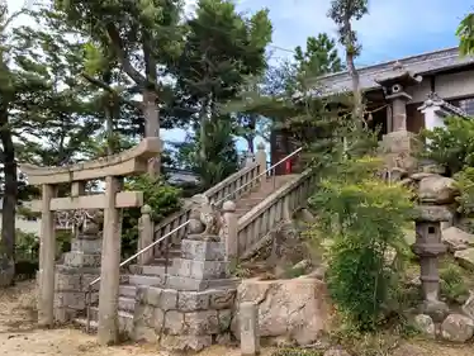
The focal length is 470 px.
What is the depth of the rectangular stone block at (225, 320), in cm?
734.0
